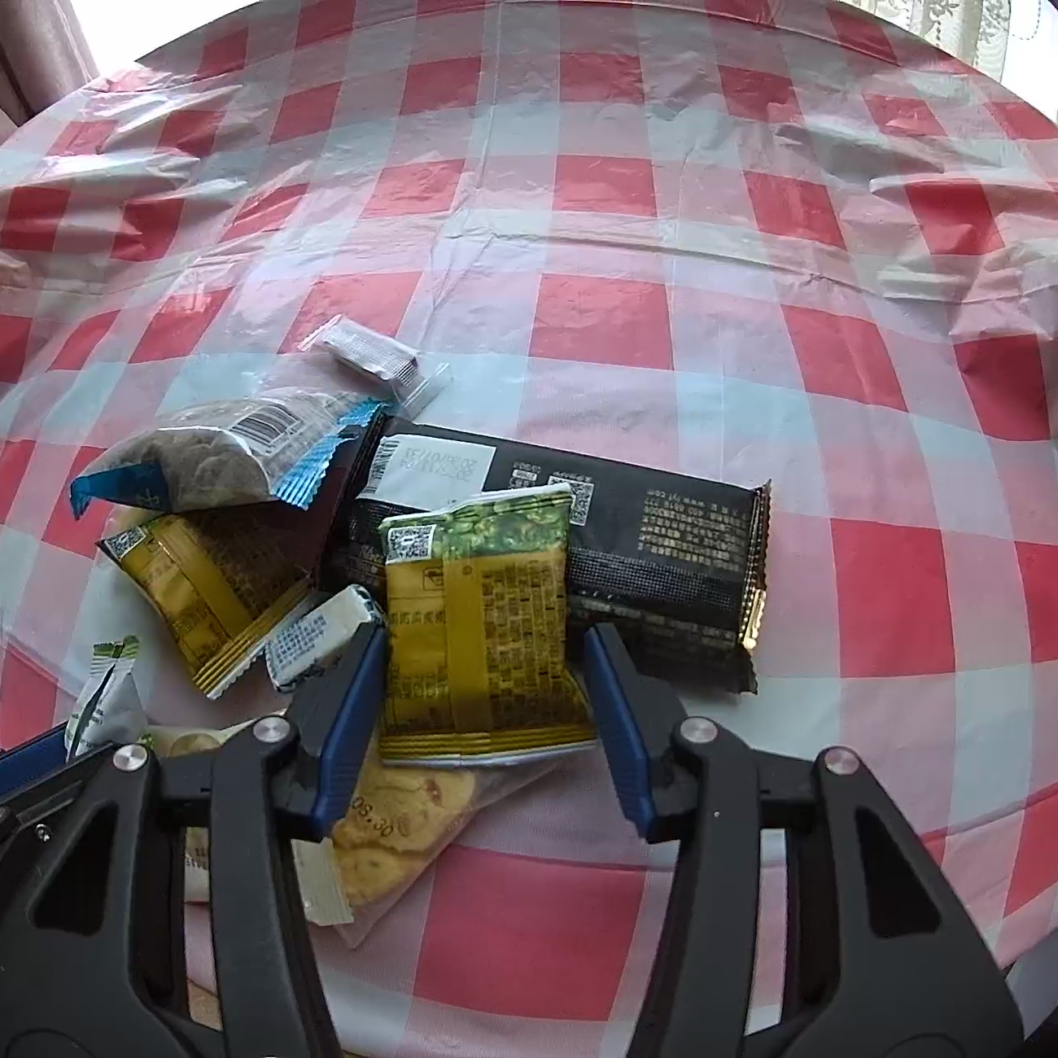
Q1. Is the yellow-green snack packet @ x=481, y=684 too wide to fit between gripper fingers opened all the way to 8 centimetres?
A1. no

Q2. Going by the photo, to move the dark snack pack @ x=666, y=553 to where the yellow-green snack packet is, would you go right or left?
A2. left

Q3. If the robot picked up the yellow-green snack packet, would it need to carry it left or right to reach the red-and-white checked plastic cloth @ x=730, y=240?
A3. right

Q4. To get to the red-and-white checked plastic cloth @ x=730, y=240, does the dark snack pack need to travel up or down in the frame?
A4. up

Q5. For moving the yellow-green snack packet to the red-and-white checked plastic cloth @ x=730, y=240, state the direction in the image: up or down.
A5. up

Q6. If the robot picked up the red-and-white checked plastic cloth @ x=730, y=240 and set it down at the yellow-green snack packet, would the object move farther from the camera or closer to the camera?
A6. closer

